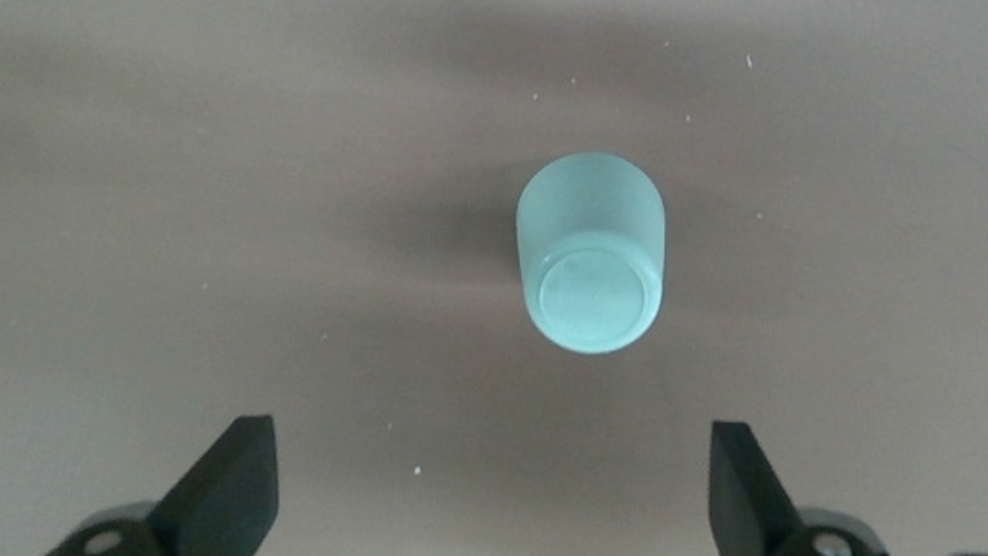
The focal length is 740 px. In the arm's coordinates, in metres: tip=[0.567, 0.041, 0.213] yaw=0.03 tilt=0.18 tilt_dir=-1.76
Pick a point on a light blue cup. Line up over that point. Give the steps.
Light blue cup: pixel (589, 219)
Spot straight below the gripper: (539, 167)
Error right in the image: about 0.024 m
Error up in the image: about -0.005 m
Image right, in the arm's axes = (cos(yaw), sin(yaw)) = (cos(0.03), sin(0.03)) = (1.000, 0.030)
Image up, in the arm's axes = (-sin(yaw), cos(yaw)) = (-0.030, 1.000)
Move = error right * image right + error up * image up = 0.024 * (1.000, 0.030) + (-0.005) * (-0.030, 1.000) = (0.024, -0.004) m
Target = tip + move = (0.567, 0.041) + (0.024, -0.004) = (0.591, 0.037) m
Length of the move = sqrt(0.024^2 + (-0.004)^2) = 0.024 m
Lined up before the move (within 0.02 m)? 0.024 >= 0.02, so no
